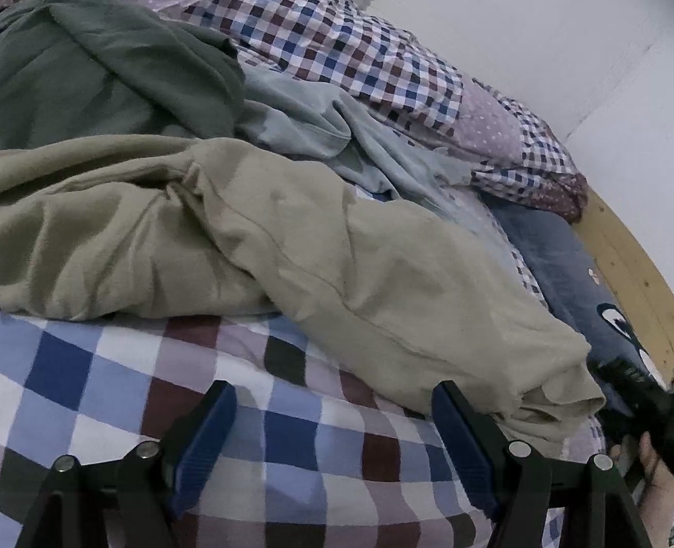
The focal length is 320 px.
Comparing how far pixel (229, 367) and pixel (416, 71) are from the camera, the nearer is pixel (229, 367).
Checking the checked bedsheet at pixel (81, 383) against the rolled checked quilt at pixel (338, 39), the farther from the camera turns out to be the rolled checked quilt.
Between the dark blue pillow at pixel (558, 265) and pixel (431, 475), the one lying at greater depth is the dark blue pillow at pixel (558, 265).
The z-distance from the camera to the pale grey-blue garment at pixel (338, 126) is 310 millimeters.
